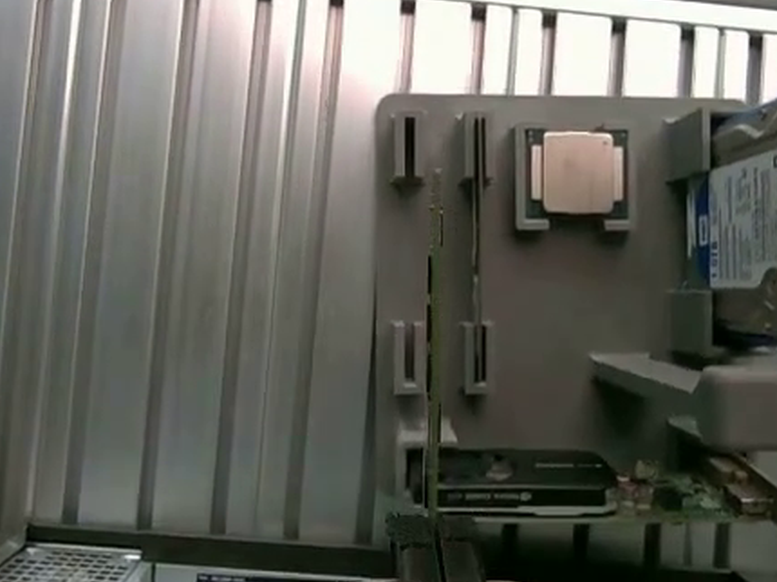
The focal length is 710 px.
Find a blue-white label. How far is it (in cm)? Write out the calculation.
Pixel: (754, 215)
Edge pixels: (755, 156), (755, 286)
Size in the image = 286 - 156 = 130 px
Physical size ≈ 5.8 cm
Distance from the camera = focal length × physical size / size in the image = 710 × 5.8 / 130 = 31.7 cm
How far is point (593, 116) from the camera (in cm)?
39.1
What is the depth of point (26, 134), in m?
0.386
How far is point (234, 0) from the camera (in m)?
0.392
